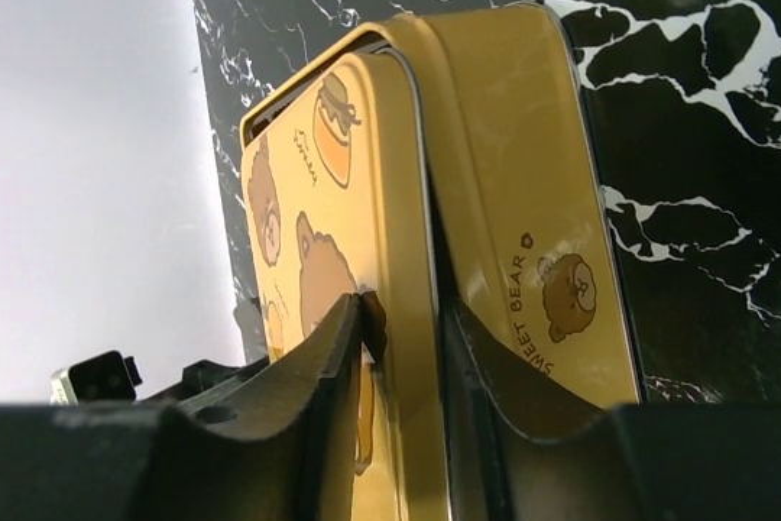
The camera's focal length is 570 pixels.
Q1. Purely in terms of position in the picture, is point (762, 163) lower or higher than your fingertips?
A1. Higher.

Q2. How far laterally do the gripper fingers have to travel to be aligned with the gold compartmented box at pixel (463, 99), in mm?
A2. right 16

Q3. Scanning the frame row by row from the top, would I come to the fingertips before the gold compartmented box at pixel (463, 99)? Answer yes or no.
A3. No.

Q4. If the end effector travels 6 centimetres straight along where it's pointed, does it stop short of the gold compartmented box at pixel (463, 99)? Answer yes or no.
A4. No.

